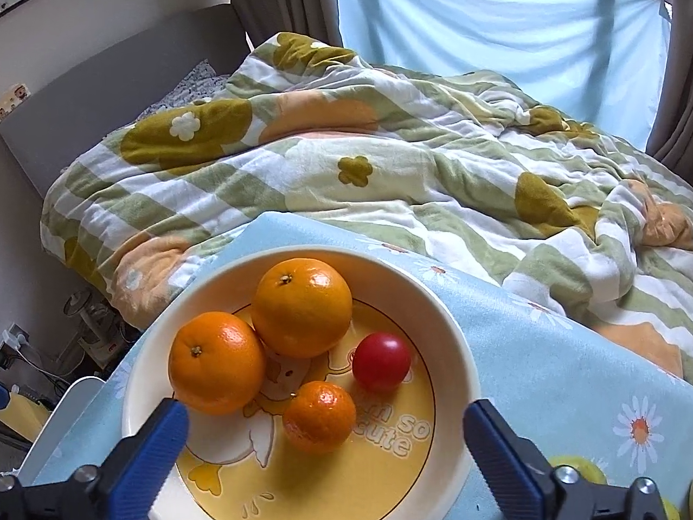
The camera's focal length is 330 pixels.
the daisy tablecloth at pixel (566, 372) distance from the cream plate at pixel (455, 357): 94 millimetres
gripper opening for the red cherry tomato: 30 millimetres
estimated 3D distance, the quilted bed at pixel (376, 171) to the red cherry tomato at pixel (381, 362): 482 millimetres
